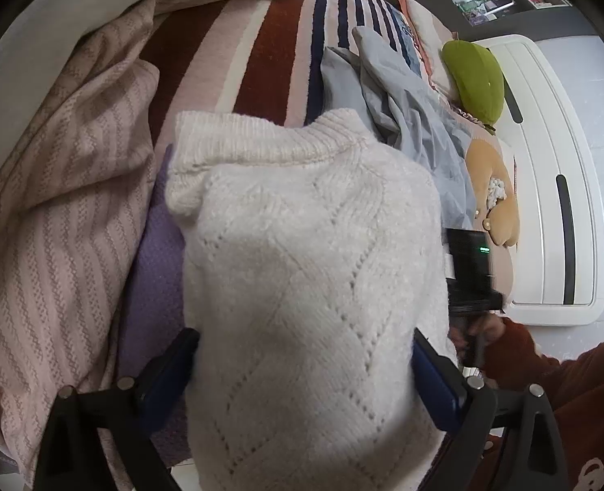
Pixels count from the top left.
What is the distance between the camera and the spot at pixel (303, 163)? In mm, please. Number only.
124
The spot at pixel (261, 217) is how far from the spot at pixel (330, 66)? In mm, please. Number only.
379
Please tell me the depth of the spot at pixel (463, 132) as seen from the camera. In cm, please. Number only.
47.9
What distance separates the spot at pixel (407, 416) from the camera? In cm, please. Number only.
7.5
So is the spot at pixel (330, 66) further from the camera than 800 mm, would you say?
No.
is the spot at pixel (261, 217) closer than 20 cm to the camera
Yes.
